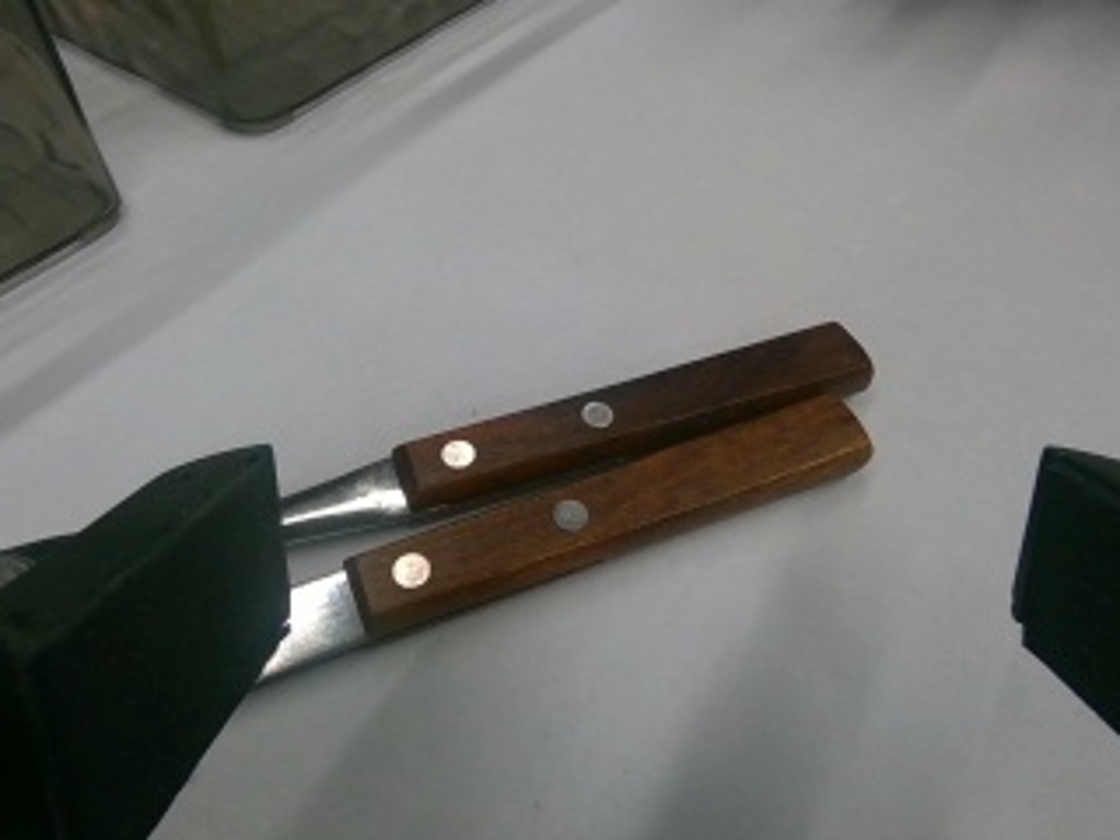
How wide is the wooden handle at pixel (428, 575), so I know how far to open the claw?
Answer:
1.4 cm
